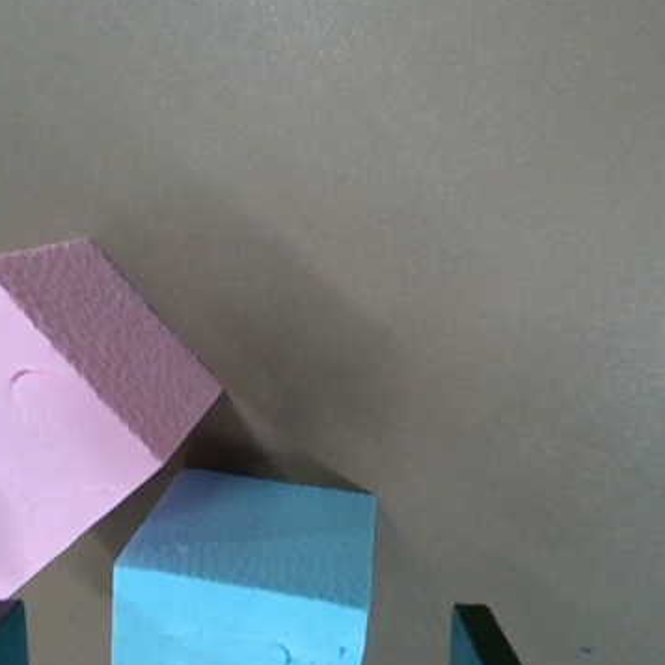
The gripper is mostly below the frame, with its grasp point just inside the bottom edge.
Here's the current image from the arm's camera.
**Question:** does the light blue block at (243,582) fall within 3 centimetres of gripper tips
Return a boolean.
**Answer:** True

